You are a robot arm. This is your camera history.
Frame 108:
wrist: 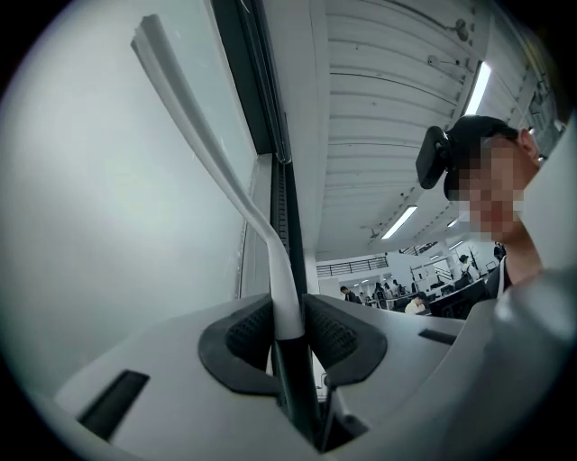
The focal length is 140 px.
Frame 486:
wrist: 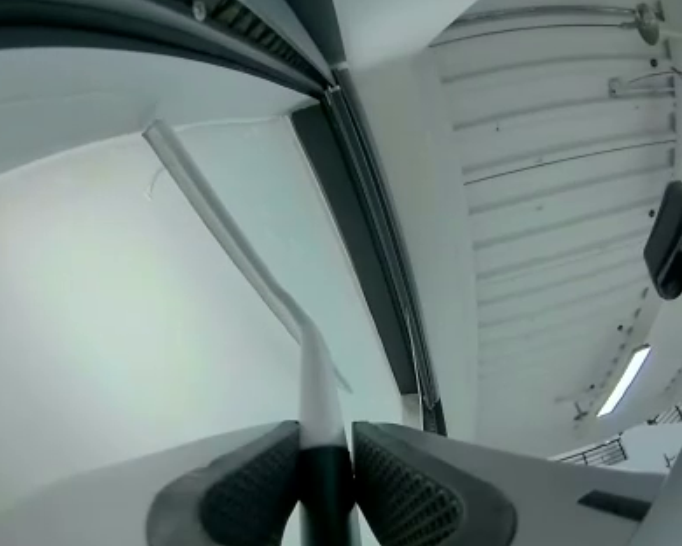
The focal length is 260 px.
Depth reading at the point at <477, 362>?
2.11 m
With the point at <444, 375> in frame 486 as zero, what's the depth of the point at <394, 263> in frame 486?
-1.47 m
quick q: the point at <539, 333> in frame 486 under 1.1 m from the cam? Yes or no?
no
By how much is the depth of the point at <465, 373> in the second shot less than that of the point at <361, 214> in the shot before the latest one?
0.53 m
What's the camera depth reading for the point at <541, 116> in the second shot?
1.14 m
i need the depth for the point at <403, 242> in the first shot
3.63 m
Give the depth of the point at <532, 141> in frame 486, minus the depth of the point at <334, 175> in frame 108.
-0.50 m
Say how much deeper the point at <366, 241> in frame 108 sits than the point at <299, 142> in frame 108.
2.46 m
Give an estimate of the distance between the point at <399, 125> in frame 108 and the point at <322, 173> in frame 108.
1.12 m
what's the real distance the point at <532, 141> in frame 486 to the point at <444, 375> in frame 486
1.72 m
